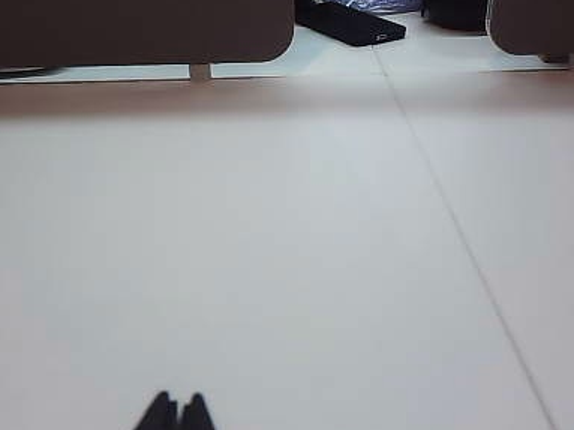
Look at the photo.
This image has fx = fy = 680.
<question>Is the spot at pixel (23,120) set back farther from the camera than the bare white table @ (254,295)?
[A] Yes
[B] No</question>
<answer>[A] Yes</answer>
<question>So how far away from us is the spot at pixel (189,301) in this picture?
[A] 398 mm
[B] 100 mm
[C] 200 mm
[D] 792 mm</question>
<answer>[A] 398 mm</answer>
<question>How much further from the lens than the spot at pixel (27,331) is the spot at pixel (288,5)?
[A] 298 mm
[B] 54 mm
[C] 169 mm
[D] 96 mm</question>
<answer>[A] 298 mm</answer>
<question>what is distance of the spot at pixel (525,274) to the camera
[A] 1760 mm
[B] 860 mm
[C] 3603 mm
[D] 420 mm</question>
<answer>[D] 420 mm</answer>
